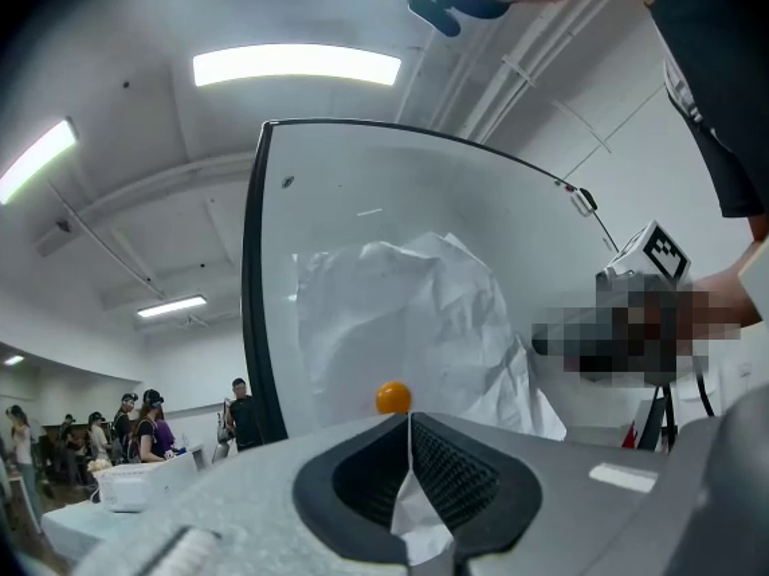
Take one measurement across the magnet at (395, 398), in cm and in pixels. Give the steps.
True size ≈ 2.9 cm
Endpoints: (376, 398), (411, 398)
Size in the image = 411 − 376 = 35 px
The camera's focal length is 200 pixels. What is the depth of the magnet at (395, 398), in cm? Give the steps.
Depth = focal length × true size / size in the image = 200 × 2.9 / 35 = 16.6 cm
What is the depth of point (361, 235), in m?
0.223
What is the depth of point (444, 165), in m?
0.349
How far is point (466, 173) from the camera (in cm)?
36.0
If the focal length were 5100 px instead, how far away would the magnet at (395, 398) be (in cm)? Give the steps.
Depth = focal length × true size / size in the image = 5100 × 2.9 / 35 = 422.6 cm
